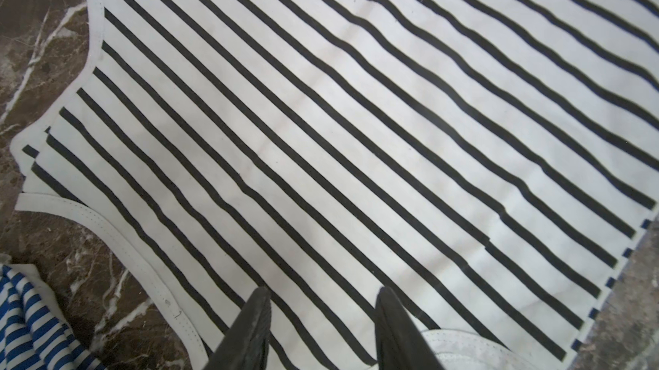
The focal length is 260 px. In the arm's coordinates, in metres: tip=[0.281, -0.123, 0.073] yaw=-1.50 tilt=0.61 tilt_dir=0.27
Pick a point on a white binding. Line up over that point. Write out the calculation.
White binding: at (475, 353)
Spot straight below the gripper: (337, 255)
Offset right in the picture ≈ 0.078 m
Offset up in the picture ≈ -0.050 m
Picture right, in the arm's axes = (cos(yaw), sin(yaw)) = (cos(-1.50), sin(-1.50)) = (0.071, -0.997)
Picture up, in the arm's axes = (-sin(yaw), cos(yaw)) = (0.997, 0.071)
Move = offset right × picture right + offset up × picture up = 0.078 × (0.071, -0.997) + (-0.050) × (0.997, 0.071) = (-0.044, -0.081) m
Goal = tip + move = (0.281, -0.123) + (-0.044, -0.081) = (0.237, -0.204) m
Length of the move = √((-0.044)² + (-0.081)²) = 0.092 m
Lined up before the move (within 0.02 m)? 0.092 ≥ 0.02, so no
